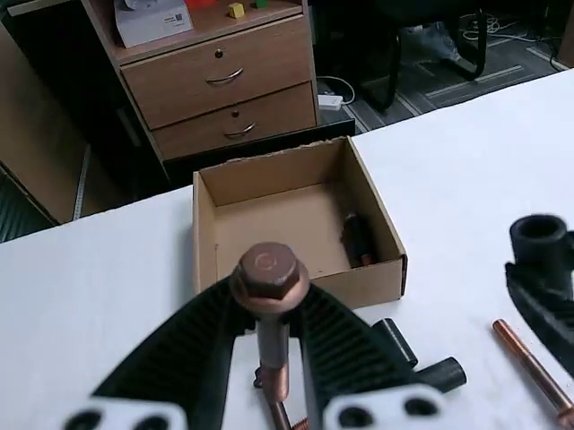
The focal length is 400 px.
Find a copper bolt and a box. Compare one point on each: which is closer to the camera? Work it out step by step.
Copper bolt: at (515, 345), depth ≈ 28.0 cm
Box: at (291, 197), depth ≈ 42.2 cm
Depths: 28.0 < 42.2
Closer to the camera: copper bolt
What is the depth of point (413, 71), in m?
1.977
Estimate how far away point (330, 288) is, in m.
0.299
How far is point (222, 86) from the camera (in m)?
1.191
